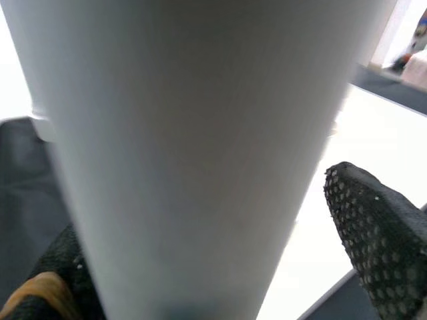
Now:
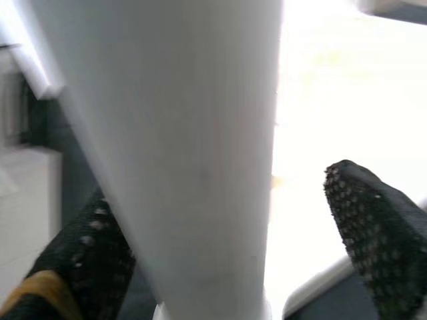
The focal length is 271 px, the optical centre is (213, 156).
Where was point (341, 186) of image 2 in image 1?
on the gripper
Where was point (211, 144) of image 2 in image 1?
out of view
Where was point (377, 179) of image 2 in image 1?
on the gripper
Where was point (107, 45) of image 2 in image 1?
out of view
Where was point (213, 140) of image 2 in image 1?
out of view
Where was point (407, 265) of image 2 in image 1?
on the gripper
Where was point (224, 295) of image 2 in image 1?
out of view
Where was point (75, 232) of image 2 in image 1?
on the gripper
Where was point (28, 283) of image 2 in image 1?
on the gripper
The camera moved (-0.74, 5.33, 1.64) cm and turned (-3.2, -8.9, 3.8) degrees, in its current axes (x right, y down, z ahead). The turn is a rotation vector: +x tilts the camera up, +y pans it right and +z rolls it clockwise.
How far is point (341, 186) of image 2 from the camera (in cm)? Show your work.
Same point in image 1: it moves with the camera, so can't triangulate
Depth: about 8.4 cm
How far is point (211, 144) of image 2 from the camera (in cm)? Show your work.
Same point in image 1: out of view, so can't triangulate
Depth: about 4.7 cm
